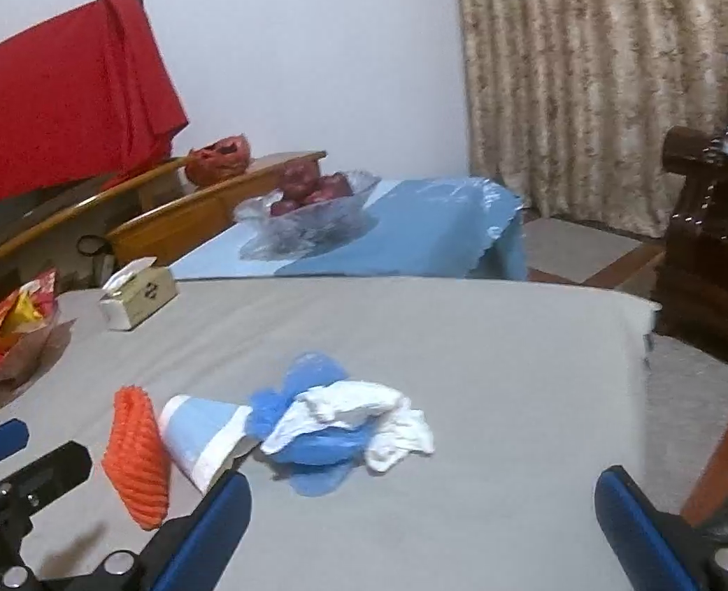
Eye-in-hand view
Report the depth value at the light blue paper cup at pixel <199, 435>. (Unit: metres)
Somewhere near 0.300m.

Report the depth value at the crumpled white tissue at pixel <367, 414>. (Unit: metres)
Somewhere near 0.283m.

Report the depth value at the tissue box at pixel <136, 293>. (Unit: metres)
Somewhere near 0.613m.

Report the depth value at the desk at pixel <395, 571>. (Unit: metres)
Somewhere near 0.207m.

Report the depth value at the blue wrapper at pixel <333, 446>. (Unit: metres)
Somewhere near 0.273m.

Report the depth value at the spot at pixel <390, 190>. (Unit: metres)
Somewhere near 1.012m.

